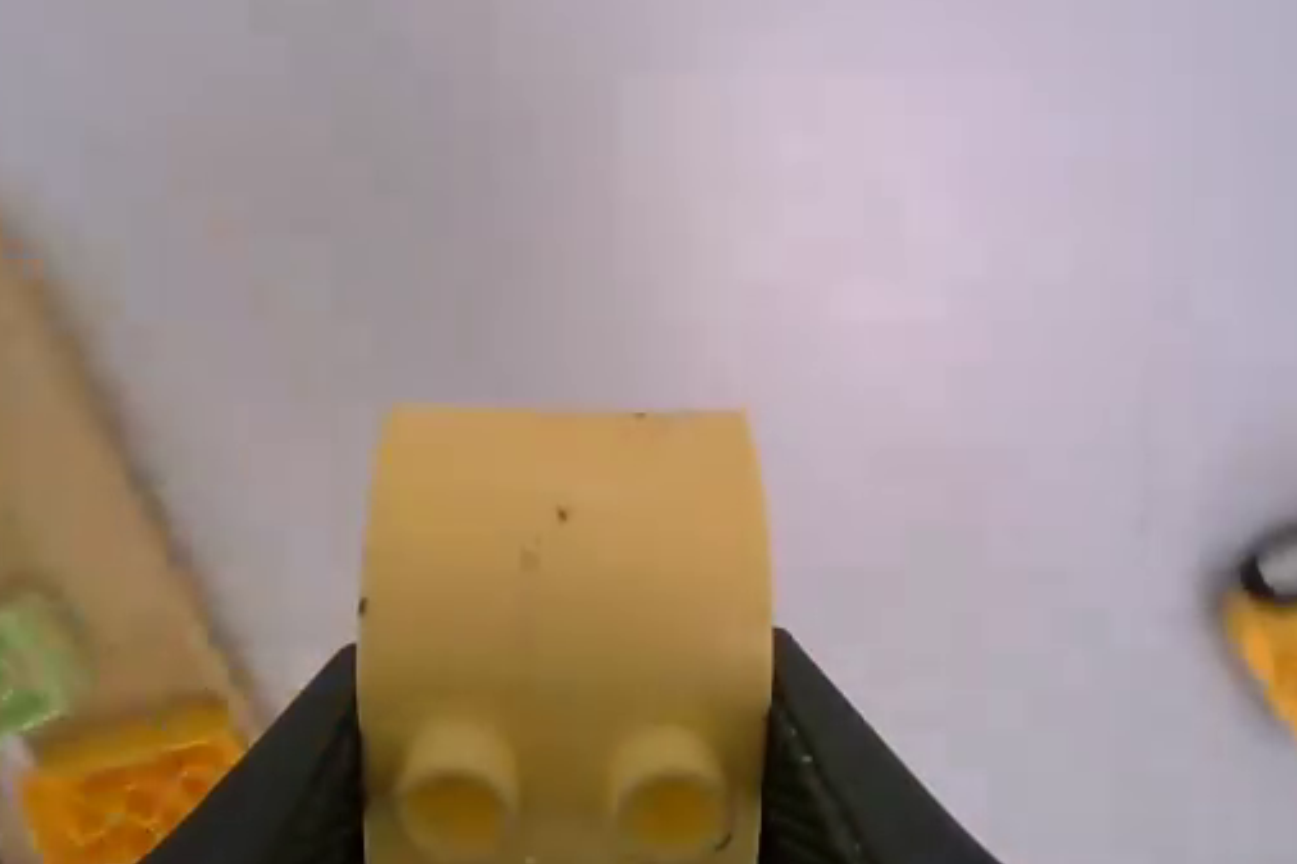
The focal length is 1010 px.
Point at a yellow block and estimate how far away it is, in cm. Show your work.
Location: (567, 590)
Endpoints: (360, 671), (770, 671)
Size in the image = 770 - 360 = 410 px
Actual size ≈ 3.2 cm
Depth = focal length * actual size / size in the image = 1010 * 3.2 / 410 = 7.9 cm
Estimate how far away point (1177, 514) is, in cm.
27.4
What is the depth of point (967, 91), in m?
0.256
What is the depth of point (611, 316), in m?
0.270
